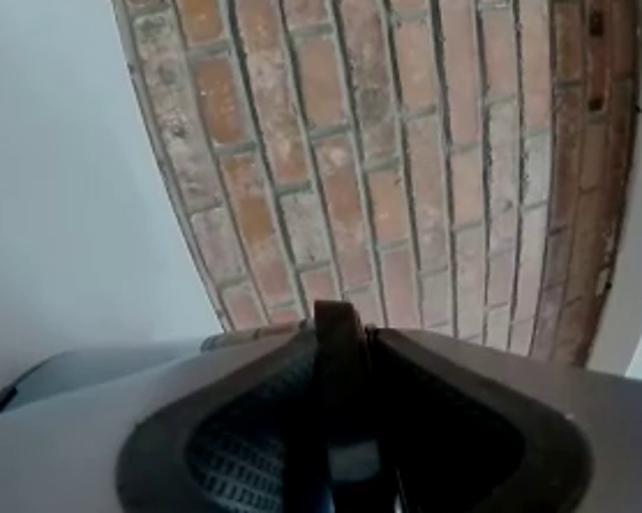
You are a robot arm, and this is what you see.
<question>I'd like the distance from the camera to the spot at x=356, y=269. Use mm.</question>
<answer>506 mm</answer>
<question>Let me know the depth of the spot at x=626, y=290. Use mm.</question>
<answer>512 mm</answer>
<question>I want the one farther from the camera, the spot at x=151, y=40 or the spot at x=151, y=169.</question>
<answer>the spot at x=151, y=169</answer>
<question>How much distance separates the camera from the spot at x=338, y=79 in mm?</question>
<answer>359 mm</answer>
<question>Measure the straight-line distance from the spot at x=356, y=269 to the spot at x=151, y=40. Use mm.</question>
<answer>396 mm</answer>
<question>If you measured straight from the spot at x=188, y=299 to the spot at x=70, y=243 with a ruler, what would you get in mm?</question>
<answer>210 mm</answer>
